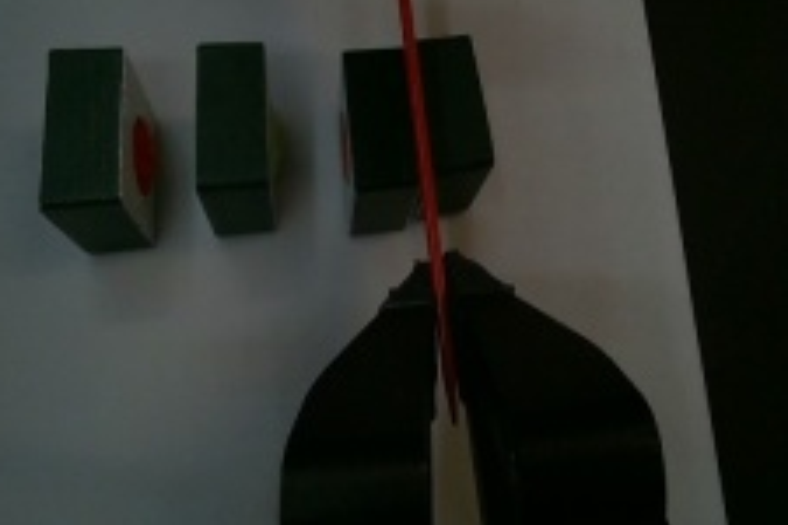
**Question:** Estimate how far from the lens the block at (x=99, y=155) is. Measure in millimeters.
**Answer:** About 139 millimeters from the camera.

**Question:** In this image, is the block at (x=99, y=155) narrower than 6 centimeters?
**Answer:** yes

